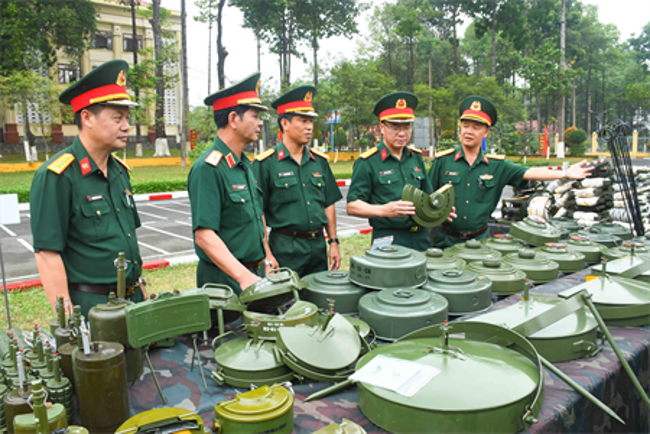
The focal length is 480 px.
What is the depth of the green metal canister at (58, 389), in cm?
139.5
